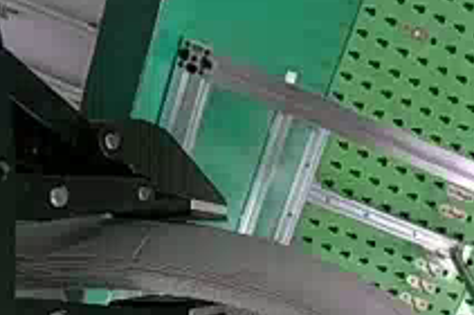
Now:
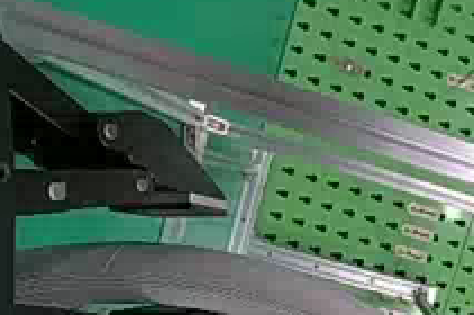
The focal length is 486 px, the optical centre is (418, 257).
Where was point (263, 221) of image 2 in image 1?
[325, 168]
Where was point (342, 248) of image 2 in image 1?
[391, 201]
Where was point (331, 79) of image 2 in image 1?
[399, 43]
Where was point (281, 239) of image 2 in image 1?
[338, 187]
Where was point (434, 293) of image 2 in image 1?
[469, 251]
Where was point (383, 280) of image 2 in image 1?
[424, 234]
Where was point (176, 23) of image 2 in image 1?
[288, 17]
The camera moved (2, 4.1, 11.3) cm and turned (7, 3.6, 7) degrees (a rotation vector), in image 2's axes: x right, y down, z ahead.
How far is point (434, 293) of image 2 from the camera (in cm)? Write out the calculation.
Match in image 1: (469, 251)
Lens distortion: small
Without the rotation = (469, 251) rotated by (-7, -3.6, -7) degrees = (441, 306)
Disparity in y = 306 - 293 = 13 px
Pixels from centre = 306 - 257 = 49 px
Depth = (focal length * move down - pixels from centre * move ahead) / disparity = (486 * 4.1 - 49 * 11.3) / 13 = (1992.6 - 553.7) / 13 = 1438.9 / 13 = 110.7 cm
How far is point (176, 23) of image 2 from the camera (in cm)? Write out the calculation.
Match in image 1: (288, 17)
Lens distortion: small
Without the rotation = (288, 17) rotated by (-7, -3.6, -7) degrees = (238, 101)
Disparity in y = 101 - 23 = 78 px
Pixels from centre = 101 - 257 = -156 px
Depth = (focal length * move down - pixels from centre * move ahead) / disparity = (486 * 4.1 - (-156) * 11.3) / 78 = (1992.6 - (-1762.8)) / 78 = 3755.4 / 78 = 48.1 cm
